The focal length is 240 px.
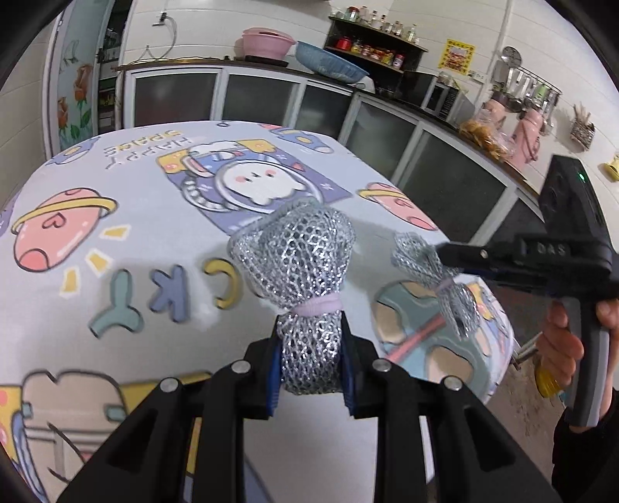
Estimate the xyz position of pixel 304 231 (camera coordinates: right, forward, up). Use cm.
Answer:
(-0.2, 9.8, 1.3)

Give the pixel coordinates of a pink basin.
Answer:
(267, 43)

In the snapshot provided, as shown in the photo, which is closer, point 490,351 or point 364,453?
point 364,453

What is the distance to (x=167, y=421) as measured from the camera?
48 mm

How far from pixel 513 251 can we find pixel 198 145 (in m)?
0.481

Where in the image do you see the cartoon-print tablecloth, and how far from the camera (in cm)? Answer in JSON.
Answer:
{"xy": [128, 217], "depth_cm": 21.1}

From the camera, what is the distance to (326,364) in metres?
0.090

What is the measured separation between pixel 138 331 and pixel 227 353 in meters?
0.073

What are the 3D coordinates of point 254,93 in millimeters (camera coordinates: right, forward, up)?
(-299, 1026, 920)

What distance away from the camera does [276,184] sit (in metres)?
0.348

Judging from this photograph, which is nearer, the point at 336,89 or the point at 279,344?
the point at 279,344

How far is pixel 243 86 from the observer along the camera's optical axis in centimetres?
96.0

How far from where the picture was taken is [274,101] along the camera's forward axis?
3.664 feet

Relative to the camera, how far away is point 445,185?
1.006m

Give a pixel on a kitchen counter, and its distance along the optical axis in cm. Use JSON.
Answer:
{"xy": [310, 74], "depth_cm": 106.5}

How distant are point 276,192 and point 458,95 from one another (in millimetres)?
1404

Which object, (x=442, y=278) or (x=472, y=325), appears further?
(x=442, y=278)

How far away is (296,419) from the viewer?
0.134 meters

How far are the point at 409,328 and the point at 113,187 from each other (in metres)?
0.413

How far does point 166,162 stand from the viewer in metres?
0.309
